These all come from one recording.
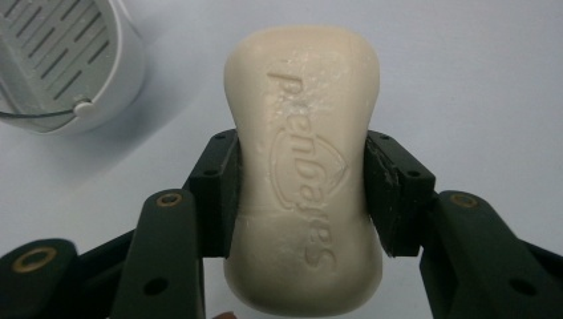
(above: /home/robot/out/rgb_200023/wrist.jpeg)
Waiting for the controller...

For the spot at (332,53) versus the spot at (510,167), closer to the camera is the spot at (332,53).
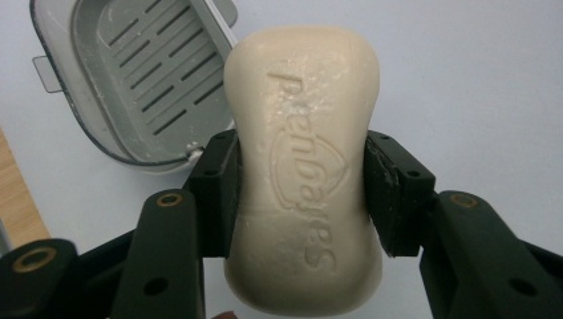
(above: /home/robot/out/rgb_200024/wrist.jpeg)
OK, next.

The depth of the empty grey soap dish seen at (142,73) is 0.168m.
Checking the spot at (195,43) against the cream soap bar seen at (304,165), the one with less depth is the cream soap bar seen at (304,165).
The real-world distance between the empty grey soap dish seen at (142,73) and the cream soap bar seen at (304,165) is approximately 0.135m.
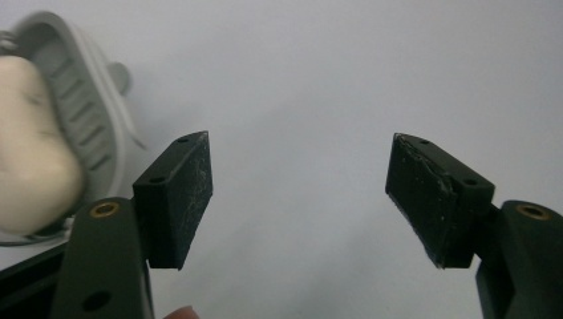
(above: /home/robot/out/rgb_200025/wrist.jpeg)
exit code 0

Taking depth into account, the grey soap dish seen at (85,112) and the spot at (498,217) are 0.192m apart.
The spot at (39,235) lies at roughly 0.142m from the camera.
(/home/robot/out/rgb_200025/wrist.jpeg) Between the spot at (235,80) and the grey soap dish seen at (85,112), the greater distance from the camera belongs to the spot at (235,80).
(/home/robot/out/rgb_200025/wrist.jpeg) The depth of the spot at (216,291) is 0.173m.
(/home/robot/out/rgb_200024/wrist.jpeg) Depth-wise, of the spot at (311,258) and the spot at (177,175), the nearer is the spot at (311,258).
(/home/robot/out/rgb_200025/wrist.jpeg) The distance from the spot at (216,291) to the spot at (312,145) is 0.114m.
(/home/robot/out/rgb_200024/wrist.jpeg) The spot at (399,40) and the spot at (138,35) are 0.166m apart.
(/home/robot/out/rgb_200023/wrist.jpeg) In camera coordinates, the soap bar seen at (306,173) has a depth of 0.080m.
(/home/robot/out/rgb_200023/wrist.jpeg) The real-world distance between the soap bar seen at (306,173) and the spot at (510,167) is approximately 0.165m.
